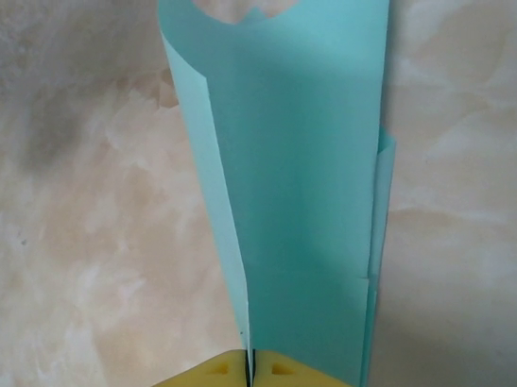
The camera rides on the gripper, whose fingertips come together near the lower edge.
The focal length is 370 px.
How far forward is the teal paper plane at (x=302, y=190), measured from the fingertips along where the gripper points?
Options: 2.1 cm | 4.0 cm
4.0 cm
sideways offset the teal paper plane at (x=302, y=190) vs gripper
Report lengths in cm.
Right: 1.6 cm.
